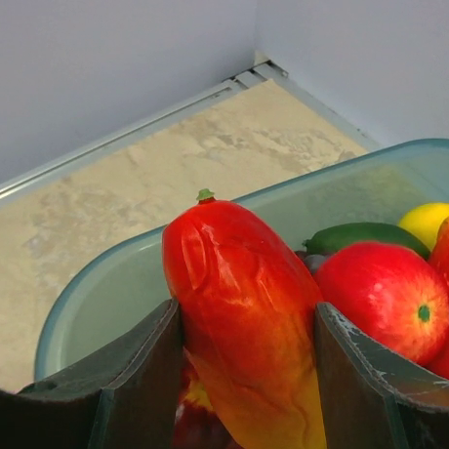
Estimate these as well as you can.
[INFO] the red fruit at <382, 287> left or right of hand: right
